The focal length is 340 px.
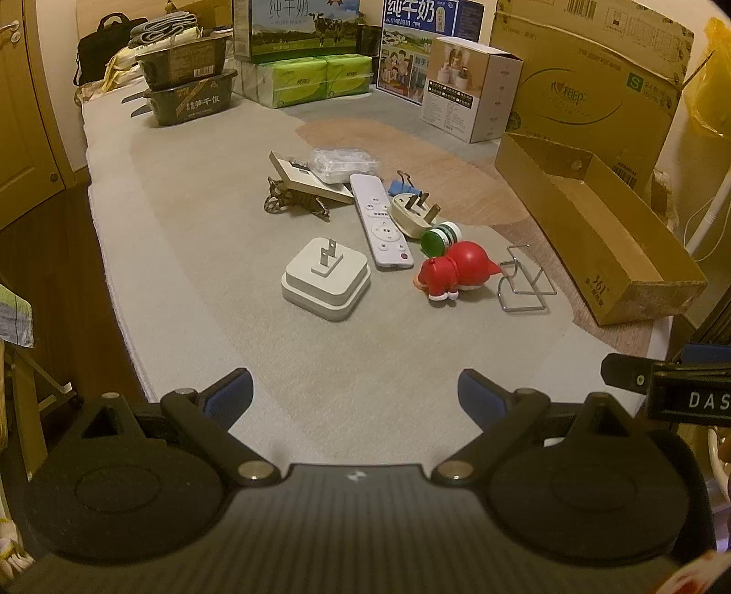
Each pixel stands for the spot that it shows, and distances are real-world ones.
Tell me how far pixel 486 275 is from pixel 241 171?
0.348 meters

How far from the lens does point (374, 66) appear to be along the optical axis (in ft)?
2.432

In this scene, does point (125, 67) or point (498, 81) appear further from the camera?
point (125, 67)

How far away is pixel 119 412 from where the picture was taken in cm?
7.0

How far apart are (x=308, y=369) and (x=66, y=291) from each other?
120.1 cm

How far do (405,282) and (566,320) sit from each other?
0.567 ft

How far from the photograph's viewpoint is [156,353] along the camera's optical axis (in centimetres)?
24.2

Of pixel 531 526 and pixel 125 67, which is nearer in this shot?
pixel 531 526

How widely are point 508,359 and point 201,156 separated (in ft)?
1.646

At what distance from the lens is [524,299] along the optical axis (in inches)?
12.33

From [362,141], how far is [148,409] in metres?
0.526

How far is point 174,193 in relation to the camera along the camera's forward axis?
1.292 ft

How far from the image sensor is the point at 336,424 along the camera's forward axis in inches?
8.69

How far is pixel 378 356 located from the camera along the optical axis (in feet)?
0.855

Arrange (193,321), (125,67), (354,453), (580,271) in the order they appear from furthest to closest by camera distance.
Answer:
1. (125,67)
2. (580,271)
3. (193,321)
4. (354,453)

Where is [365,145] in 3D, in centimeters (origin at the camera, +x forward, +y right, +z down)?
(51.3, 1.5, -23.2)

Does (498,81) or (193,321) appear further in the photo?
(498,81)

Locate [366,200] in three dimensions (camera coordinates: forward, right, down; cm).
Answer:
(37.1, 1.2, -10.0)

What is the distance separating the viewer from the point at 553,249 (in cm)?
37.5

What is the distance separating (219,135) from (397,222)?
38.5cm

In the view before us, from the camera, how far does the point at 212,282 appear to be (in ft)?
0.975

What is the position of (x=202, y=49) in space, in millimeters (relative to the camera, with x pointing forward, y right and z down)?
(493, -300, -471)

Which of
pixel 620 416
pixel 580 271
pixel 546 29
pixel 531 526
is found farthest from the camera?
pixel 546 29
